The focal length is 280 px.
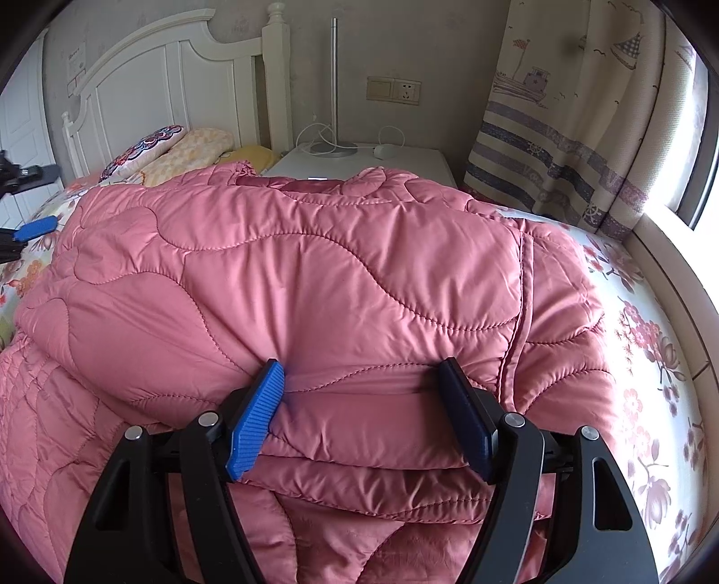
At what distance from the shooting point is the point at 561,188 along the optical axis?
410 millimetres

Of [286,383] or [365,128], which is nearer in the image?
[286,383]

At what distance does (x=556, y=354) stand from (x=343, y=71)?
94.7 centimetres

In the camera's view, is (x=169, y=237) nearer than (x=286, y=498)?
No

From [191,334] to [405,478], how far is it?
96 millimetres

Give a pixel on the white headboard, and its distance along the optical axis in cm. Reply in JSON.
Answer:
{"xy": [170, 95], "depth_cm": 66.3}

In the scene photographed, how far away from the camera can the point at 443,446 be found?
81 mm

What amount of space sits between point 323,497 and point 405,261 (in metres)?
0.10

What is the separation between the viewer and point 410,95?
2.341 feet

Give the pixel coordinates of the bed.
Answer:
[647, 360]

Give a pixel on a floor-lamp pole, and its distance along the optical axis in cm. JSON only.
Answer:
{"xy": [333, 86], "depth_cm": 67.0}

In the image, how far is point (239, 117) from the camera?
768mm

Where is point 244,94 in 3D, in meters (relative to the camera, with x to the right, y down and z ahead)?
(-0.411, -0.699, 0.705)

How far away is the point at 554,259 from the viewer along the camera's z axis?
0.14 metres

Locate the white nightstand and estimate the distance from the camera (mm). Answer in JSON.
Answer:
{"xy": [359, 162], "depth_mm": 713}

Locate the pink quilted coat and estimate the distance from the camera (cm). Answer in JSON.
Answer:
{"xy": [314, 279], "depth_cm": 11.0}

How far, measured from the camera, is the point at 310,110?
0.77 m

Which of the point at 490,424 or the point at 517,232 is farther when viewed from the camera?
the point at 517,232

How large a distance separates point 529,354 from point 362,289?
78 millimetres

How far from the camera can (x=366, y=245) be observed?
120 mm

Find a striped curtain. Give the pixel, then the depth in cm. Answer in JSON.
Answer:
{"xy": [570, 135], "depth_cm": 33.5}

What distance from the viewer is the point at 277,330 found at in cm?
10.2

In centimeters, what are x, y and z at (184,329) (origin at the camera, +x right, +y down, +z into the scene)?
(-7.3, 1.4, 9.6)
